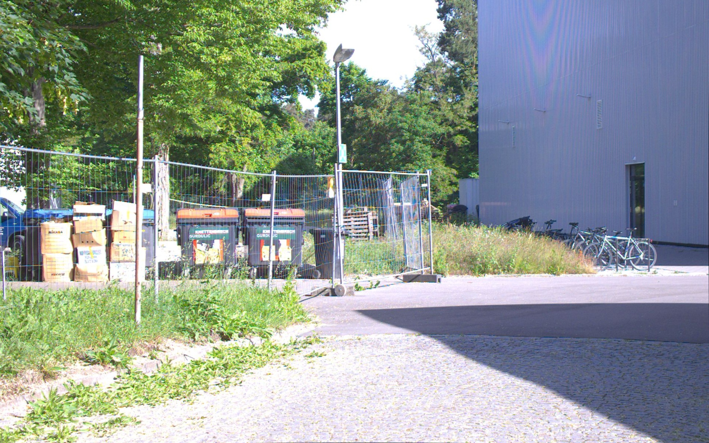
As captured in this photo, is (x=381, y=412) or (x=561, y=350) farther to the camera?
(x=561, y=350)

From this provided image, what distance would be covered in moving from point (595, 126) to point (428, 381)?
4484 centimetres

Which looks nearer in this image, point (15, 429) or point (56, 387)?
point (15, 429)

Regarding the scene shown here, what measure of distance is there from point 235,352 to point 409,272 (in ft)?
49.4

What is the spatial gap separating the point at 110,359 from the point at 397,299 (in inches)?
361

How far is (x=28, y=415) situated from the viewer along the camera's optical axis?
9.39 metres

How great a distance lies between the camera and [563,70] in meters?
59.6

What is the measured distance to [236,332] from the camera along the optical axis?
1372cm

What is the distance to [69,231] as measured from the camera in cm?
2477

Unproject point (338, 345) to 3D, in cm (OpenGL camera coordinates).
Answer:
(-15, -137, -1356)

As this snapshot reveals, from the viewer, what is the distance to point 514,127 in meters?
70.6

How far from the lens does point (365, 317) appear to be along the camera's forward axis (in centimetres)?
1726

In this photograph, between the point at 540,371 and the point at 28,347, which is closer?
the point at 28,347

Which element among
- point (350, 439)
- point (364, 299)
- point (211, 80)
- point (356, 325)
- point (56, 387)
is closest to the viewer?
point (350, 439)

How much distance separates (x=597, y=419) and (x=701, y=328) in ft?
22.9

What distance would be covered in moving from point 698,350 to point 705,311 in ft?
16.4

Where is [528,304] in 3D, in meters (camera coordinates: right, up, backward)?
(2.59, -1.27, -18.60)

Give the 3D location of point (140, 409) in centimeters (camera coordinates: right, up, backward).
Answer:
(-159, -144, -950)

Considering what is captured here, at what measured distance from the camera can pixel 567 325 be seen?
1536 cm

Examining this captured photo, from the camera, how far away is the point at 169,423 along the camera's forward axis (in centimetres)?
886

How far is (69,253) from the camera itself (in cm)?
2480

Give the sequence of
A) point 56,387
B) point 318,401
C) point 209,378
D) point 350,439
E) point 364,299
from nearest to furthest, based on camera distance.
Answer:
1. point 350,439
2. point 318,401
3. point 56,387
4. point 209,378
5. point 364,299

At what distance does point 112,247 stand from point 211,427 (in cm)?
1666
